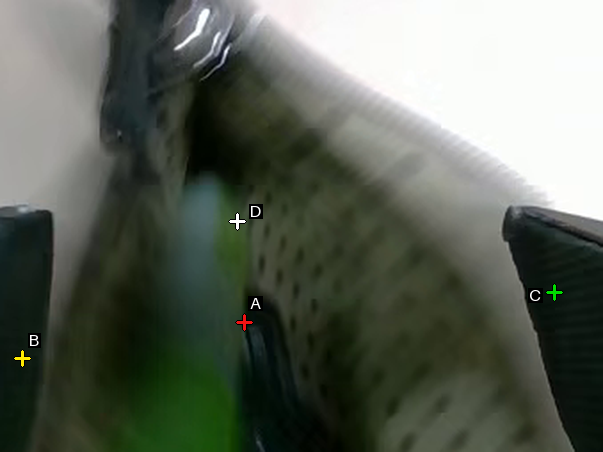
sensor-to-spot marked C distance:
10 centimeters
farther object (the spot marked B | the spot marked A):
The spot marked A
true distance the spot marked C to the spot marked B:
7 centimeters
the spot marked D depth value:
19 centimeters
